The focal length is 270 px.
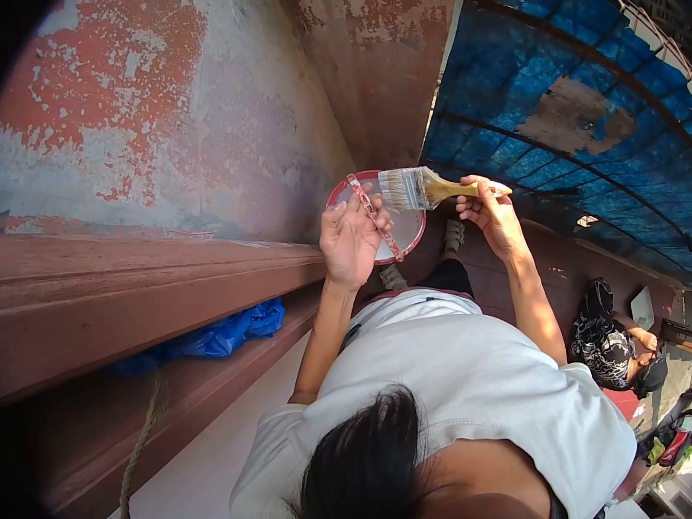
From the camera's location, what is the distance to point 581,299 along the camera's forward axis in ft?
3.873

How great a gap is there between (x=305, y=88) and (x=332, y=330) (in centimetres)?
43.5

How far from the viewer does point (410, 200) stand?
0.412 m

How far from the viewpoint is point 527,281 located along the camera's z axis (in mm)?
323

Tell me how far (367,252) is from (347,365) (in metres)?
0.158

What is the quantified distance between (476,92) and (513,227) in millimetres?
283

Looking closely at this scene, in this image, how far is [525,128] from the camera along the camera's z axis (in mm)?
427

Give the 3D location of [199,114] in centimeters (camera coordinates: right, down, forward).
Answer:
(-16.5, -15.6, 22.7)

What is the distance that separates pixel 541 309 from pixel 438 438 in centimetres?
28.4

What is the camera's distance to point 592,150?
1.176 feet

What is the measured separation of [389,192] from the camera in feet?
1.390

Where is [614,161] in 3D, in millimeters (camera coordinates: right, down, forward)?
(597, -230, 331)

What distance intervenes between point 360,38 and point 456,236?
108.9cm

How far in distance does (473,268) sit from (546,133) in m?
0.953

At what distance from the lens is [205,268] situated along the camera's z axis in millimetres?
162

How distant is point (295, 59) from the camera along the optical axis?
347 millimetres

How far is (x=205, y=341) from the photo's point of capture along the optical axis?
189 mm

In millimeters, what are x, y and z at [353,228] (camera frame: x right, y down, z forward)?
(10, -40, 343)
